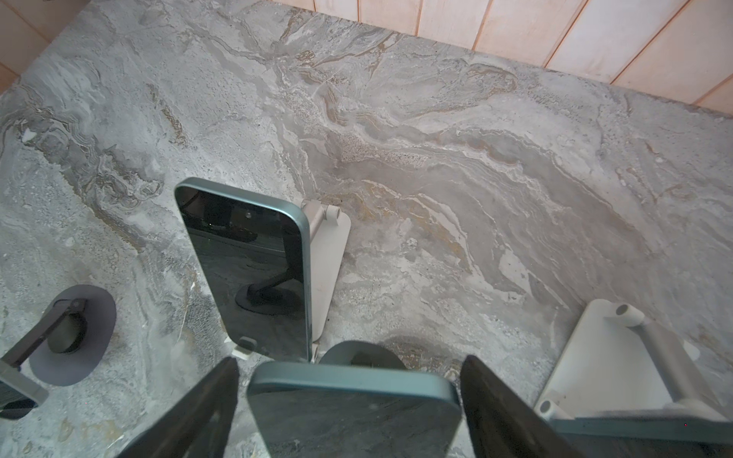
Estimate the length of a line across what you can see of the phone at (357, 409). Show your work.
Actual span ≈ 6.9 cm
Opposite edges: (251, 409), (460, 409)
Span in the image = 460 - 251 = 209 px
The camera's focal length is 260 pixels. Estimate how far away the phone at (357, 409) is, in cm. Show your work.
Depth = focal length * actual span / span in the image = 260 * 6.9 / 209 = 8.6 cm
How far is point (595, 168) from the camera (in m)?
0.240
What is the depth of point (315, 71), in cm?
31.5
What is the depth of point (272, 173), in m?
0.276
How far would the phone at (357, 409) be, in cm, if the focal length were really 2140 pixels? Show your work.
Depth = focal length * actual span / span in the image = 2140 * 6.9 / 209 = 70.7 cm
